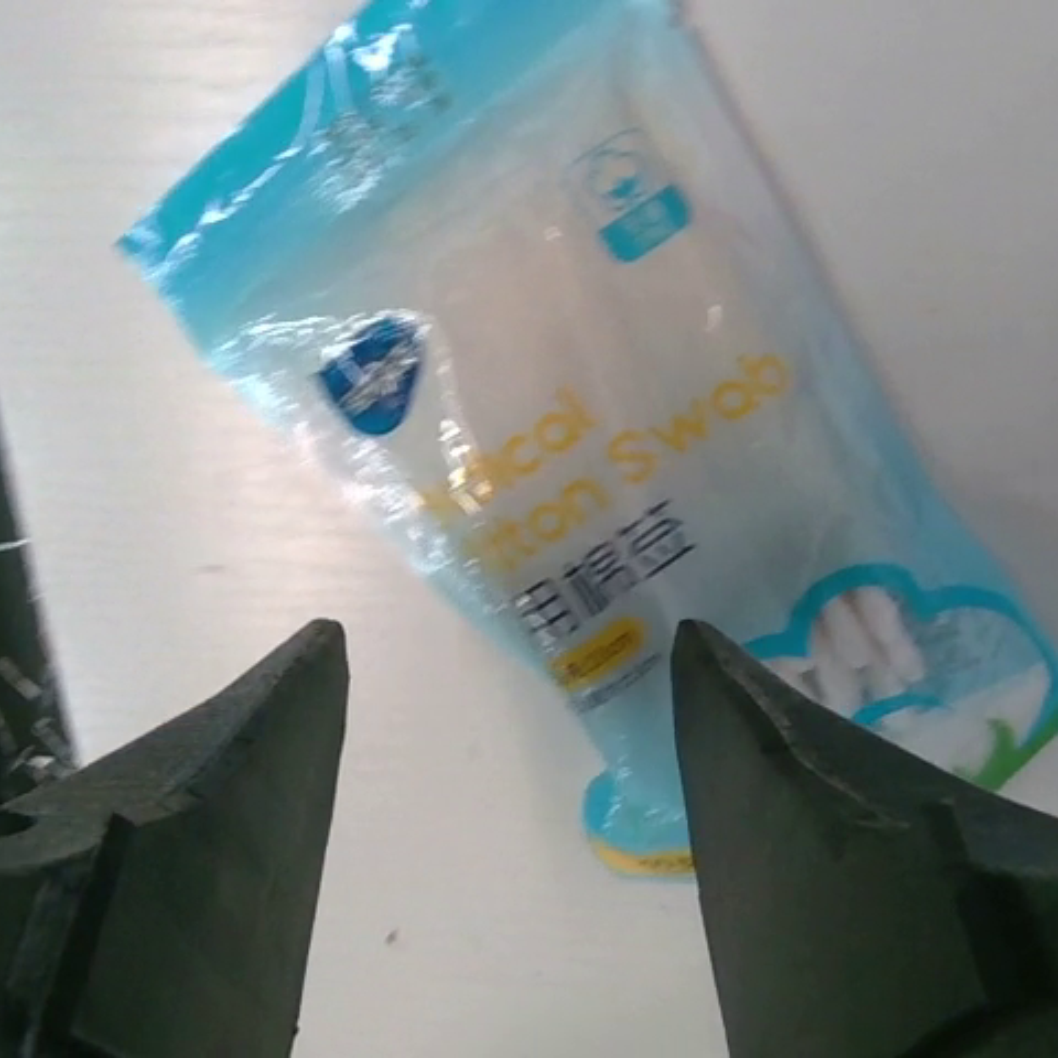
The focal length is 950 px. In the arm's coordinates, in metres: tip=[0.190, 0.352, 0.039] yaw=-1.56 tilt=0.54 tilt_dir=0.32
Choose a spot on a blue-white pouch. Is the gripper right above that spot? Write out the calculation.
Blue-white pouch: pixel (474, 258)
Spot straight below the gripper: (535, 566)
Error right in the picture ≈ -0.010 m
Error up in the picture ≈ 0.055 m
Picture right, in the arm's axes = (cos(yaw), sin(yaw)) = (cos(-1.56), sin(-1.56)) = (0.011, -1.000)
Picture up, in the arm's axes = (-sin(yaw), cos(yaw)) = (1.000, 0.011)
Move = error right × picture right + error up × picture up = -0.010 × (0.011, -1.000) + 0.055 × (1.000, 0.011) = (0.055, 0.011) m
Goal = tip + move = (0.190, 0.352) + (0.055, 0.011) = (0.245, 0.363) m
Length of the move = √(0.055² + 0.011²) = 0.056 m
Lined up (within 0.02 m)? 0.056 ≥ 0.02, so no
